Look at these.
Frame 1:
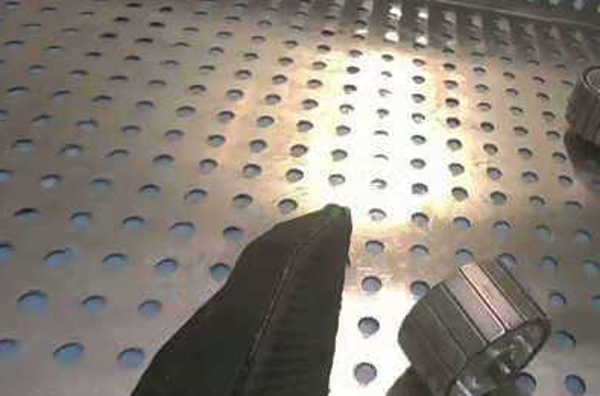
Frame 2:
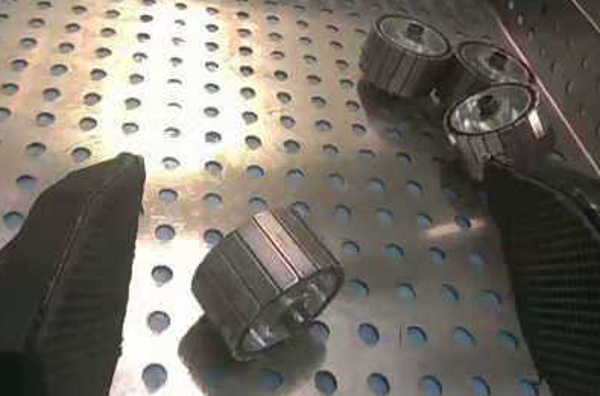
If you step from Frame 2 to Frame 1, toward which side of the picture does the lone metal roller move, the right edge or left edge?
right edge

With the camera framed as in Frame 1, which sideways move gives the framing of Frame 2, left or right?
right

